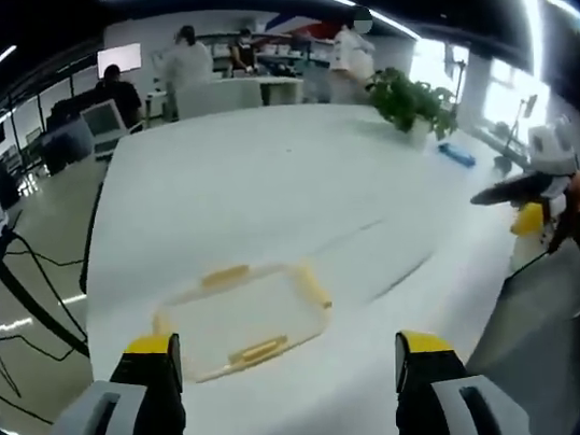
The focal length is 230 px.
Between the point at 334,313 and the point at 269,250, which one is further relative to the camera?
the point at 269,250

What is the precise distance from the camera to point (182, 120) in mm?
913

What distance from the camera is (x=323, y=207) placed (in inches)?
16.13

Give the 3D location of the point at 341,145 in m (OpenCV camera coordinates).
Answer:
(0.159, -0.222, 0.670)

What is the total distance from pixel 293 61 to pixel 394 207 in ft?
15.690

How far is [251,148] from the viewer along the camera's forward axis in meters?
0.616

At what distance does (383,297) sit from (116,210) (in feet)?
1.668

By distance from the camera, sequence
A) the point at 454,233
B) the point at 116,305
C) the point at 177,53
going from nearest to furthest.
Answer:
the point at 116,305 → the point at 454,233 → the point at 177,53

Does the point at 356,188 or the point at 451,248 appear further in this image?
the point at 356,188

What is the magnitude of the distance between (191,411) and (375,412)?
18.1 cm

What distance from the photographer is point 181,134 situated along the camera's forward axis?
736 mm

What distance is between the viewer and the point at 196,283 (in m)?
0.267

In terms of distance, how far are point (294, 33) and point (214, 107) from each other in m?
4.265

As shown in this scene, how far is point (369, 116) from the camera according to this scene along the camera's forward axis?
1.105 metres

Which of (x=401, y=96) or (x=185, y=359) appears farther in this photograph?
(x=401, y=96)

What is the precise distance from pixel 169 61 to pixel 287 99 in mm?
1863

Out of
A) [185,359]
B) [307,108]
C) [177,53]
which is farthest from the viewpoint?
[177,53]

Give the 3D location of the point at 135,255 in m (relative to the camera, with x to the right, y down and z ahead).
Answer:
(-0.240, 0.056, 0.291)

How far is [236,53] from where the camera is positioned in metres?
3.084

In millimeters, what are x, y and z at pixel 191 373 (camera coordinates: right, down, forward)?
(-101, 157, 177)

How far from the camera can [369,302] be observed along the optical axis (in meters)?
0.260

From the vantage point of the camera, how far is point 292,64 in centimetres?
397.7

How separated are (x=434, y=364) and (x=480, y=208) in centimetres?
62.2
